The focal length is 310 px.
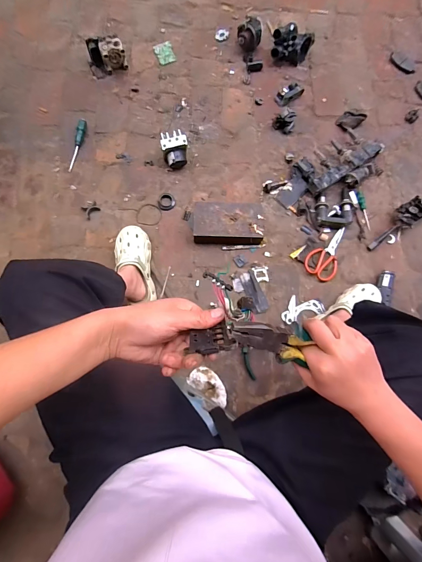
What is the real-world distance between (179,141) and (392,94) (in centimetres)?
80.3

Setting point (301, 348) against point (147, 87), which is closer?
point (301, 348)

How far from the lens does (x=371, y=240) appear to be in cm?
101.3

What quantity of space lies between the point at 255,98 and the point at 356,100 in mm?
364

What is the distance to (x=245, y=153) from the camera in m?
1.078

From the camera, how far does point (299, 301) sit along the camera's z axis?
967 mm

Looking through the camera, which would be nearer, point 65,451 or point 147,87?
point 65,451

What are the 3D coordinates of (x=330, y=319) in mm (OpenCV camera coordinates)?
(143, 46, 366)

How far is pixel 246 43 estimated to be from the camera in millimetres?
1107

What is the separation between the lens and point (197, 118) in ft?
3.600

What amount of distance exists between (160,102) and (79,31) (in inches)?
16.40

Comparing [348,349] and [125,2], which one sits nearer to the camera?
[348,349]

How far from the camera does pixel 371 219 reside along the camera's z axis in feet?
3.372

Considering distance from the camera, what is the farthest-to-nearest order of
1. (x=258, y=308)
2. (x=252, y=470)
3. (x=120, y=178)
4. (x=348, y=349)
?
(x=120, y=178) > (x=258, y=308) > (x=252, y=470) > (x=348, y=349)

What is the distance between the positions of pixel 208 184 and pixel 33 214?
23.03 inches

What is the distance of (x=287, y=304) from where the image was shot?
964 millimetres

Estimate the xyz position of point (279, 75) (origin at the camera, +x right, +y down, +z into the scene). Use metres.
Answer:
(0.255, -0.762, 1.140)

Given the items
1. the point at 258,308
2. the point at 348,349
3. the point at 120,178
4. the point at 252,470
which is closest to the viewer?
the point at 348,349

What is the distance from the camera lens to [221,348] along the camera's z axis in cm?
31.2

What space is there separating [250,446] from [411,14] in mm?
1606

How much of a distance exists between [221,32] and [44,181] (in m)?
0.858

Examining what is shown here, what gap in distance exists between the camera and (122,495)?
350 millimetres

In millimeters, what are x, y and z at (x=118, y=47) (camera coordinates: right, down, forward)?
(-318, -805, 1059)
